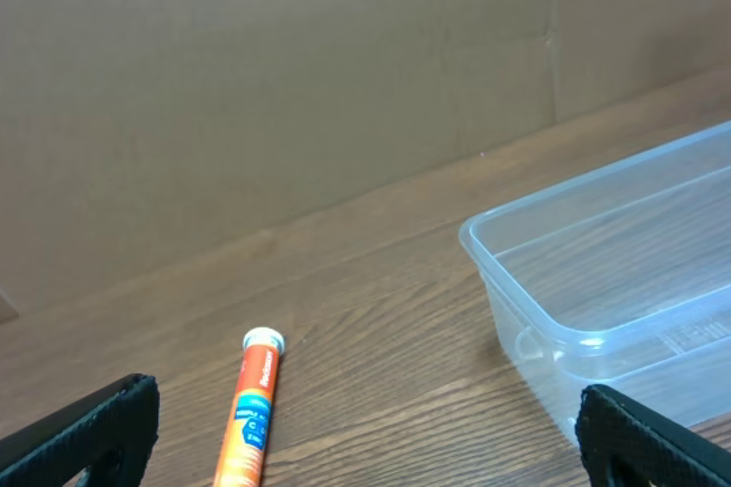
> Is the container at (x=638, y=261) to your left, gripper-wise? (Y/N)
N
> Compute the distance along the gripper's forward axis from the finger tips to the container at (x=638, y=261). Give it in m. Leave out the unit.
0.231
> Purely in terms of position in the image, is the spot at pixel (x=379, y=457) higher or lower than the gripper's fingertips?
lower
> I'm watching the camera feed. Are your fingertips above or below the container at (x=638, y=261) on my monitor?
below
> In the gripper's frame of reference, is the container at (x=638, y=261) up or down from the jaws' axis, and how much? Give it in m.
down by 0.090
